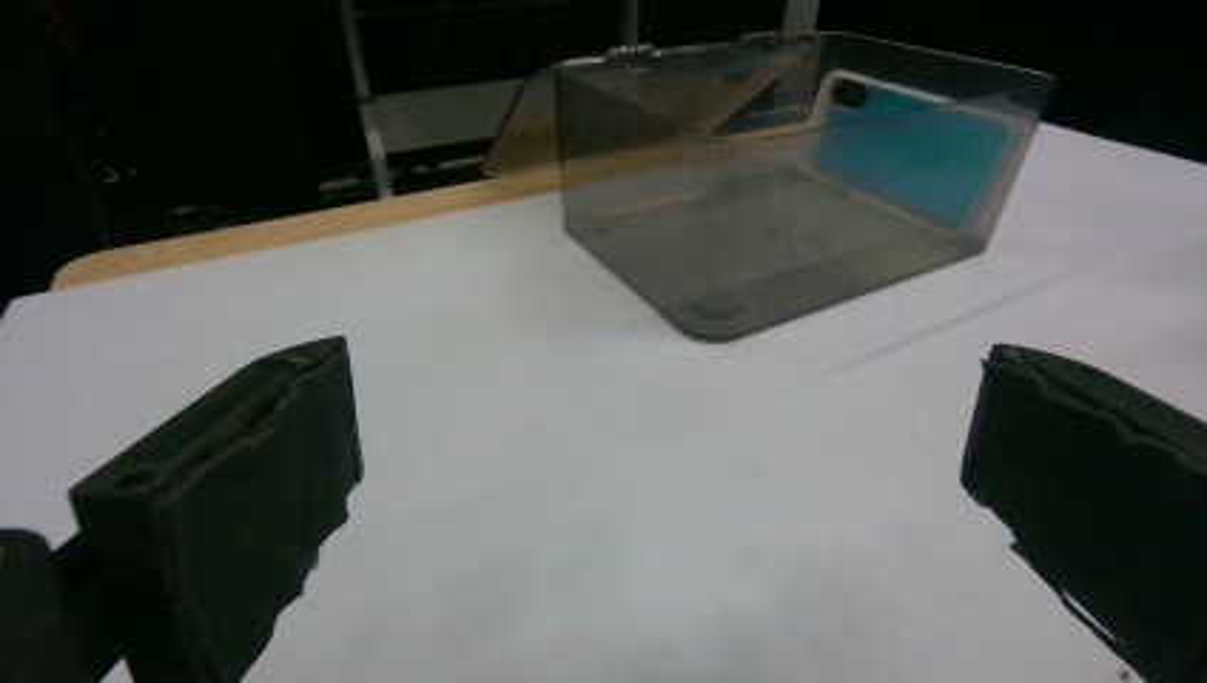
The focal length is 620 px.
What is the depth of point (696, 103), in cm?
41.8
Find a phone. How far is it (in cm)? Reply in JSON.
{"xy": [912, 149], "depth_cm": 29.1}
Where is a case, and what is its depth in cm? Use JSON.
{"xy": [789, 163], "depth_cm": 25.6}
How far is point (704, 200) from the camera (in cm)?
25.8
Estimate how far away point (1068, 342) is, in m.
0.30
